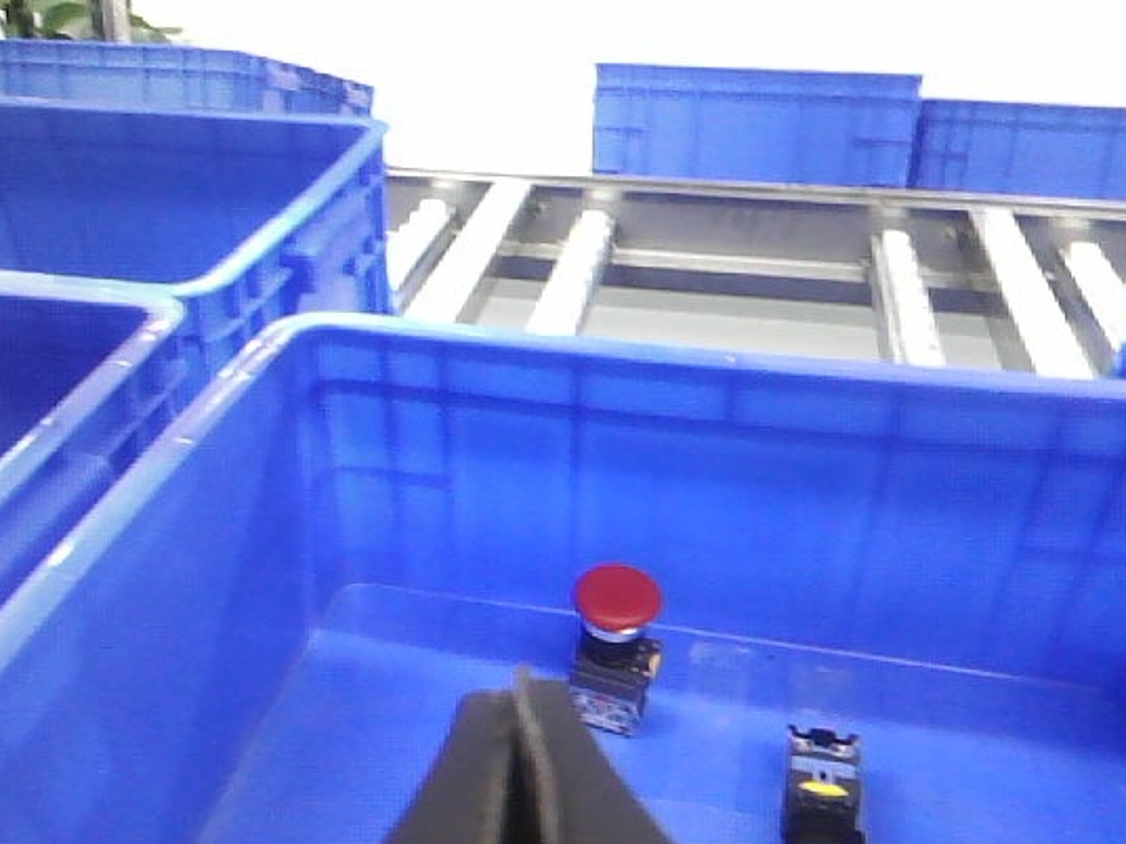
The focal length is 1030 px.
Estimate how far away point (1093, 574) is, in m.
0.44
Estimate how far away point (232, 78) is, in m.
1.27
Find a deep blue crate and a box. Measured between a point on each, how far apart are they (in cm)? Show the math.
Deep blue crate: pixel (811, 127), depth ≈ 113.6 cm
Box: pixel (196, 221), depth ≈ 80.2 cm
Difference across the image ≈ 60.4 cm
Depth difference = 113.6 - 80.2 = 33.4 cm
Distance = √(difference across the image² + depth difference²) = √(60.4² + 33.4²) = 69.0 cm
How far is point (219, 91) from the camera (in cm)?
127.8
